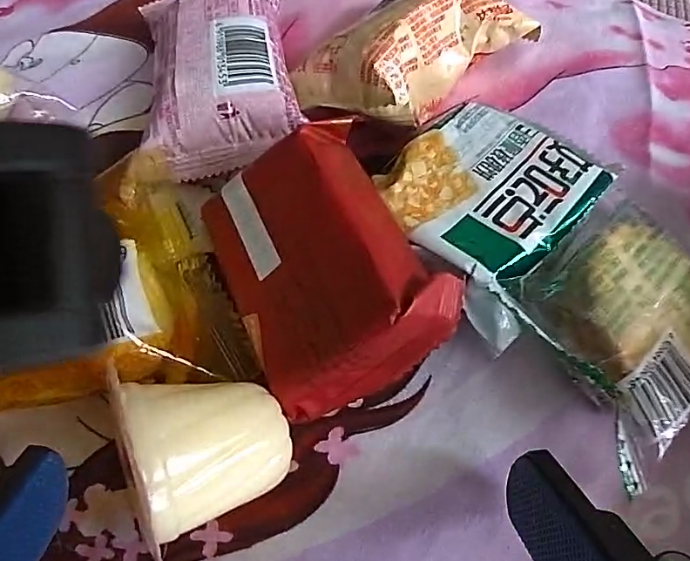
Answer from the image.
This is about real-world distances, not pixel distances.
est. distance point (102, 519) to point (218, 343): 57 mm
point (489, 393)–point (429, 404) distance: 16 mm
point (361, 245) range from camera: 115 mm
